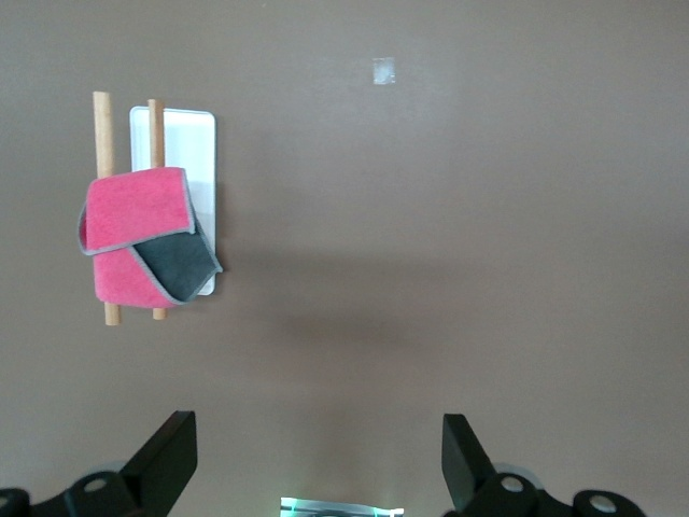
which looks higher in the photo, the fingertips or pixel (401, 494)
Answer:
In the photo, the fingertips appear higher than pixel (401, 494).
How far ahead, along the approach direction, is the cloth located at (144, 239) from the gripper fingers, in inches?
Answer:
In the gripper's forward direction, the gap from the tips to the cloth located at (144, 239) measures 11.0 in.
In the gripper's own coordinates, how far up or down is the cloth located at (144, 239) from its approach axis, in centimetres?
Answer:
For the arm to point straight at the cloth located at (144, 239), its up/down shift in the gripper's own frame is 6.3 cm up.
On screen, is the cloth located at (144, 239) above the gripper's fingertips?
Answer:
Yes.
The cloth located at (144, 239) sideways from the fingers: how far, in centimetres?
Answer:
Laterally, the cloth located at (144, 239) lies away from the gripper tips by 20.5 cm left.
